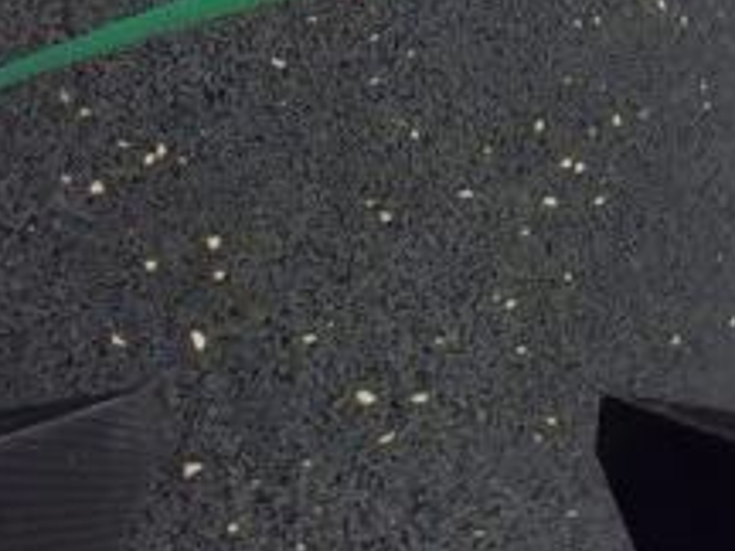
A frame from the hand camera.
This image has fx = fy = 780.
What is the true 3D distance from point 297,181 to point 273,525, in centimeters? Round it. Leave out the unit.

12

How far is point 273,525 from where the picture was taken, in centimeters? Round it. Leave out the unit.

24

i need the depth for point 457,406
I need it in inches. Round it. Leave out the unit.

11

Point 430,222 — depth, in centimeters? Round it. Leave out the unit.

28

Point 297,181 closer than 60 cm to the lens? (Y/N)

Y

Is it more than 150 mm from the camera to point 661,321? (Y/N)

Y

